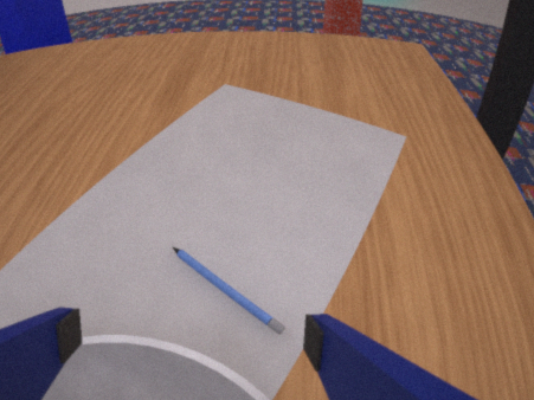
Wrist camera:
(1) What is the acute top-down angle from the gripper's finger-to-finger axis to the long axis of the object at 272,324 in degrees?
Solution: 44
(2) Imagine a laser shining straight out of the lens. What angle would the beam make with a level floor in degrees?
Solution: 44
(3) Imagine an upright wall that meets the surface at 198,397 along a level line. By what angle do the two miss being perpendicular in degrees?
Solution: 51
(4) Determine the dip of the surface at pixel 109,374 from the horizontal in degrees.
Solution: 56
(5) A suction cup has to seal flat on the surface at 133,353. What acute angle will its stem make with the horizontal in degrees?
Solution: 12
